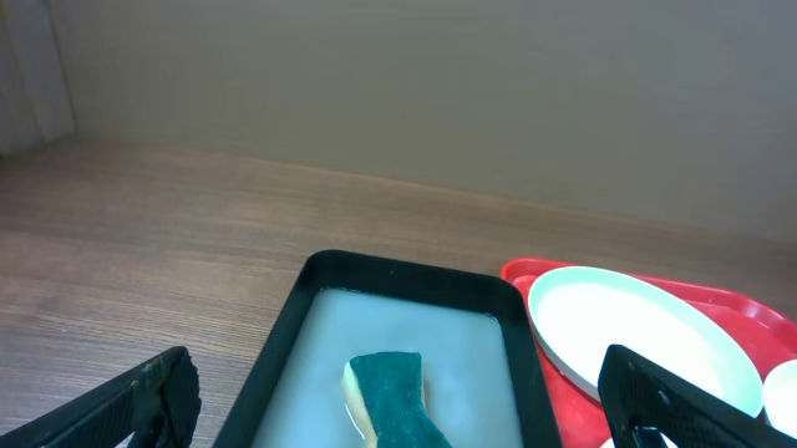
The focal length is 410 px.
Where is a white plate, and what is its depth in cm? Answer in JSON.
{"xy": [595, 309], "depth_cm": 40.2}
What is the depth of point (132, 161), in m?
0.56
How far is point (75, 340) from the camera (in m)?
0.29
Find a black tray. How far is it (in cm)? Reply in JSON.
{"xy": [377, 275], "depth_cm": 36.7}
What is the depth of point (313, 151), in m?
0.62
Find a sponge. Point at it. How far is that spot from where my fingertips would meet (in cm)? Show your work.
Where the fingertips would meet: pixel (395, 368), depth ≈ 9.5 cm
Sponge: pixel (382, 380), depth ≈ 26.2 cm
Forward = object depth - fingertip depth = 26.2 - 9.5 = 16.7 cm
Right of the fingertips ≈ -1.0 cm
Down from the fingertips ≈ 6.7 cm
Total distance = √(forward² + right² + down²) = √(16.7² + (-1.0)² + 6.7²) = 18.0 cm
